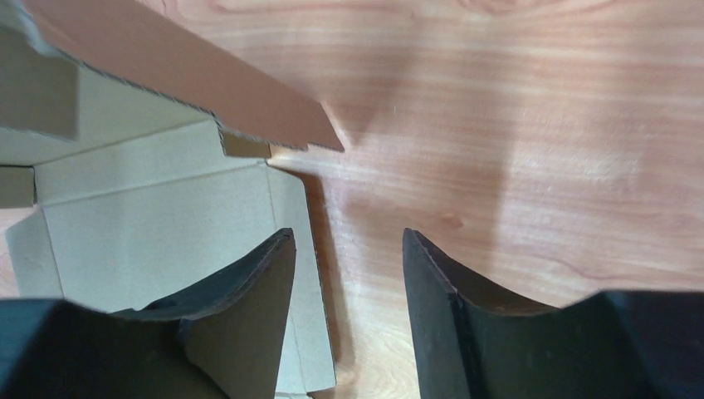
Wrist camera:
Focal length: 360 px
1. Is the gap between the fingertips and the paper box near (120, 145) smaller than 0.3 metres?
yes
